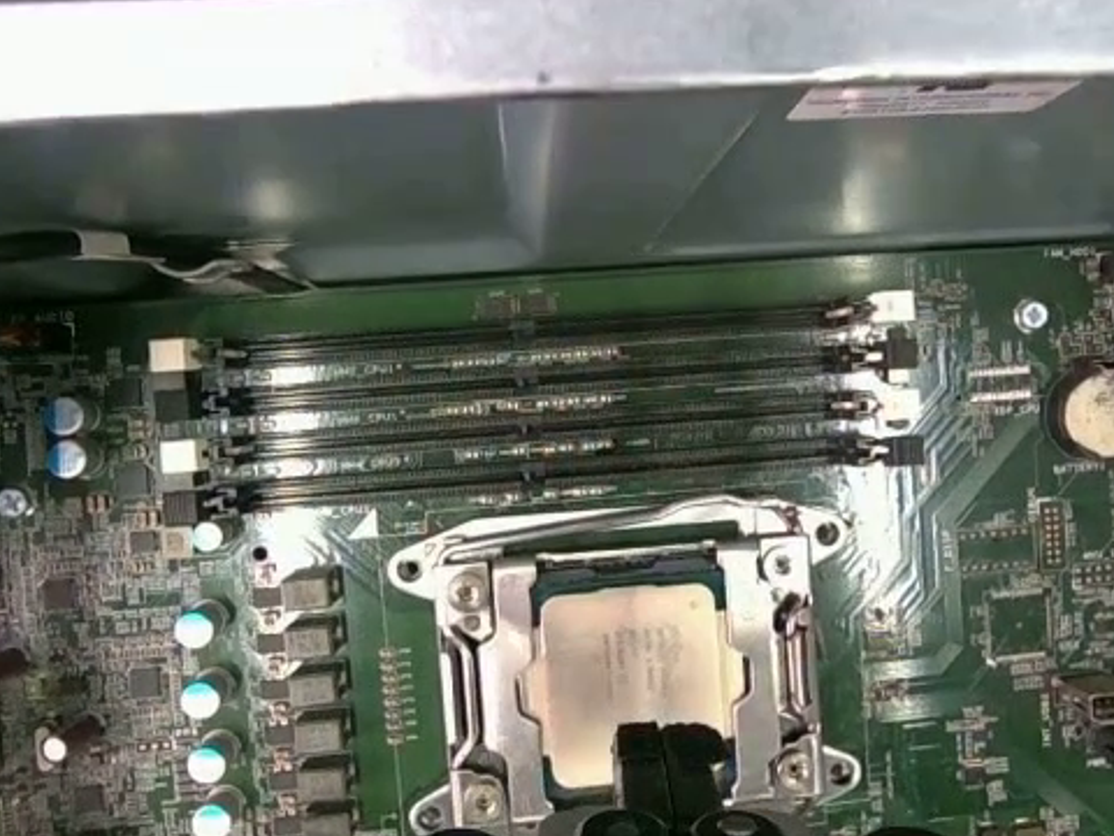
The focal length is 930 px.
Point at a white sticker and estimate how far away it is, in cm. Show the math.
Pixel: (1006, 101)
Edges: (799, 103), (1061, 93)
Size in the image = √((1061 - 799)² + (103 - 93)²) = 262 px
Real size ≈ 3.0 cm
Depth = focal length · real size / size in the image = 930 · 3.0 / 262 = 10.6 cm
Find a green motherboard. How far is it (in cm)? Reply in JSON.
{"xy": [1020, 574], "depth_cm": 21.5}
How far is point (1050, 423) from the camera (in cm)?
21.4
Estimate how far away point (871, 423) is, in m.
0.20
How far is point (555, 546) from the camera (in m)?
0.20
